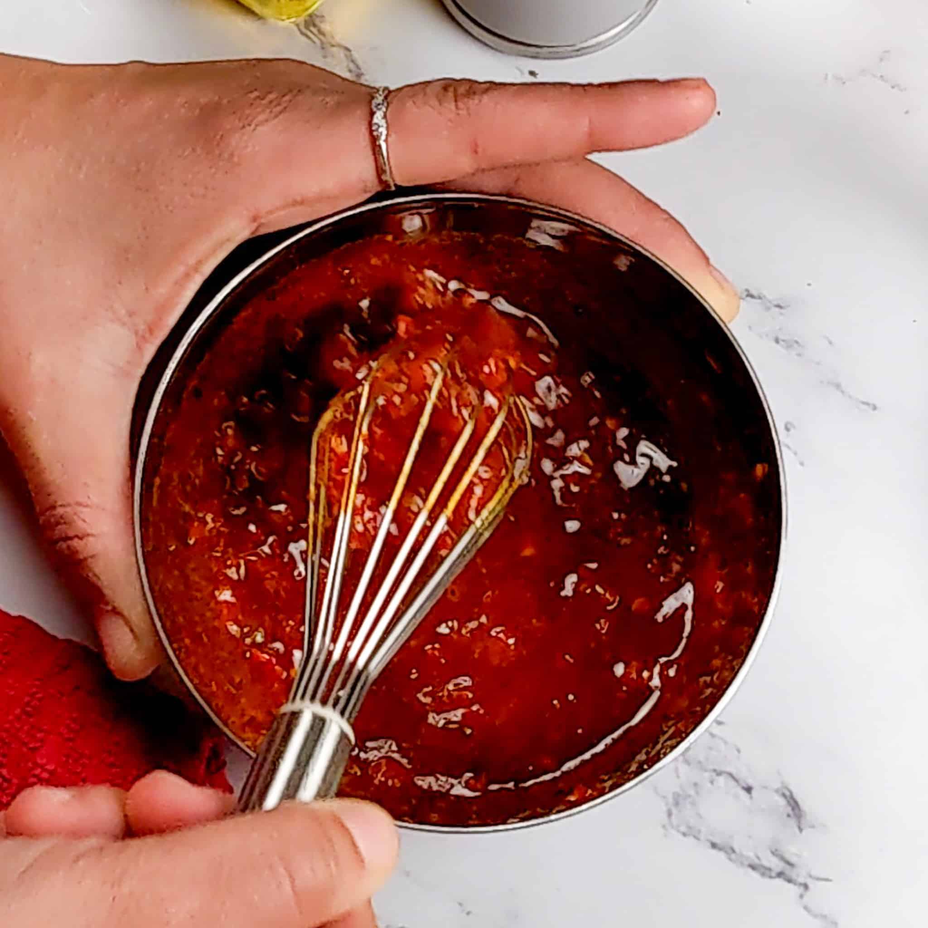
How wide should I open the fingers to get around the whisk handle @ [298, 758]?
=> 0.015 m.
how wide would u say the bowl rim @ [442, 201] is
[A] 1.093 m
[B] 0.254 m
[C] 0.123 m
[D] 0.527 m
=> C
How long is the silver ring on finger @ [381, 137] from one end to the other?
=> 0.020 m.
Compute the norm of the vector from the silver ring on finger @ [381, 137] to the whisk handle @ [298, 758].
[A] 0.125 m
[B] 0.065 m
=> A
